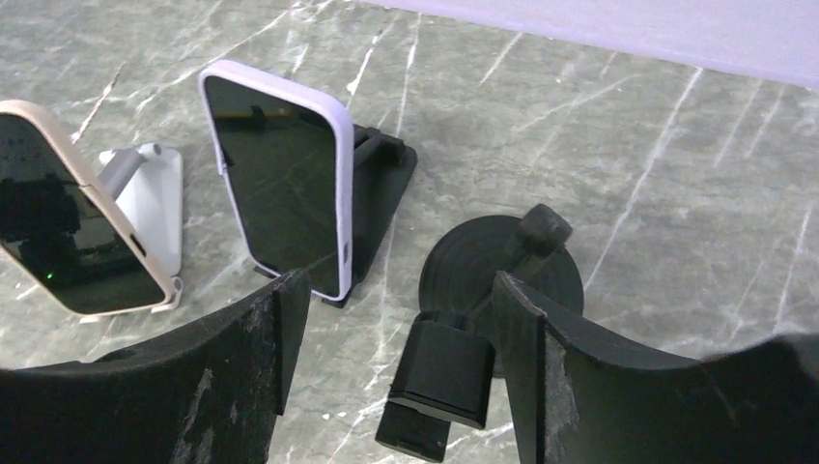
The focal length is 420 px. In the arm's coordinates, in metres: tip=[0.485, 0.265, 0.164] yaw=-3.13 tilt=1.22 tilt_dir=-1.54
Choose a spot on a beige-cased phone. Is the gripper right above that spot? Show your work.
Beige-cased phone: at (68, 232)
Spot straight below the gripper: (425, 331)
Offset right in the image ≈ -0.209 m
Offset up in the image ≈ 0.050 m
Image right, in the arm's axes = (cos(yaw), sin(yaw)) = (cos(-3.13), sin(-3.13)) = (-1.000, -0.012)
Image up, in the arm's axes = (-sin(yaw), cos(yaw)) = (0.012, -1.000)
Move = offset right × image right + offset up × image up = -0.209 × (-1.000, -0.012) + 0.050 × (0.012, -1.000) = (0.210, -0.047) m
New position = tip + move = (0.485, 0.265) + (0.210, -0.047) = (0.695, 0.218) m
Distance to move = √(0.210² + (-0.047)²) = 0.215 m
Lined up (within 0.02 m)? 0.215 ≥ 0.02, so no
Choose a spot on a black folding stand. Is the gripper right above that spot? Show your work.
Black folding stand: at (381, 184)
Spot straight below the gripper: (425, 331)
Offset right in the image ≈ -0.032 m
Offset up in the image ≈ 0.109 m
Image right, in the arm's axes = (cos(yaw), sin(yaw)) = (cos(-3.13), sin(-3.13)) = (-1.000, -0.012)
Image up, in the arm's axes = (-sin(yaw), cos(yaw)) = (0.012, -1.000)
Move = offset right × image right + offset up × image up = -0.032 × (-1.000, -0.012) + 0.109 × (0.012, -1.000) = (0.033, -0.109) m
New position = tip + move = (0.485, 0.265) + (0.033, -0.109) = (0.518, 0.156) m
Distance to move = √(0.033² + (-0.109)²) = 0.114 m
Lined up (within 0.02 m)? 0.114 ≥ 0.02, so no
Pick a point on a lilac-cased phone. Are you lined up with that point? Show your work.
Lilac-cased phone: at (280, 184)
Spot straight below the gripper: (425, 331)
Offset right in the image ≈ -0.067 m
Offset up in the image ≈ 0.062 m
Image right, in the arm's axes = (cos(yaw), sin(yaw)) = (cos(-3.13), sin(-3.13)) = (-1.000, -0.012)
Image up, in the arm's axes = (-sin(yaw), cos(yaw)) = (0.012, -1.000)
Move = offset right × image right + offset up × image up = -0.067 × (-1.000, -0.012) + 0.062 × (0.012, -1.000) = (0.068, -0.061) m
New position = tip + move = (0.485, 0.265) + (0.068, -0.061) = (0.553, 0.204) m
Distance to move = √(0.068² + (-0.061)²) = 0.091 m
Lined up (within 0.02 m)? 0.091 ≥ 0.02, so no
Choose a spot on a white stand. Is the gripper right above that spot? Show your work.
White stand: at (144, 208)
Spot straight below the gripper: (425, 331)
Offset right in the image ≈ -0.217 m
Offset up in the image ≈ 0.093 m
Image right, in the arm's axes = (cos(yaw), sin(yaw)) = (cos(-3.13), sin(-3.13)) = (-1.000, -0.012)
Image up, in the arm's axes = (-sin(yaw), cos(yaw)) = (0.012, -1.000)
Move = offset right × image right + offset up × image up = -0.217 × (-1.000, -0.012) + 0.093 × (0.012, -1.000) = (0.218, -0.090) m
New position = tip + move = (0.485, 0.265) + (0.218, -0.090) = (0.703, 0.175) m
Distance to move = √(0.218² + (-0.090)²) = 0.236 m
Lined up (within 0.02 m)? 0.236 ≥ 0.02, so no
